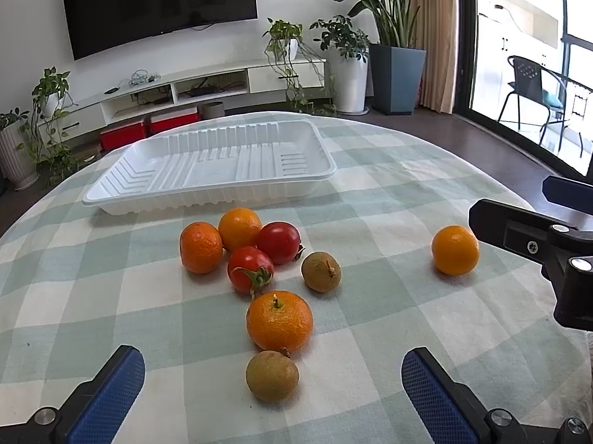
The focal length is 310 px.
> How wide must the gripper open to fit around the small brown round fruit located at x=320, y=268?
2.5cm.
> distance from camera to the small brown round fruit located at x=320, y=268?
20.5cm.
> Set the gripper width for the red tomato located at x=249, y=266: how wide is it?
3.0cm.
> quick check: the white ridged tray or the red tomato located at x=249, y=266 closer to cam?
The red tomato.
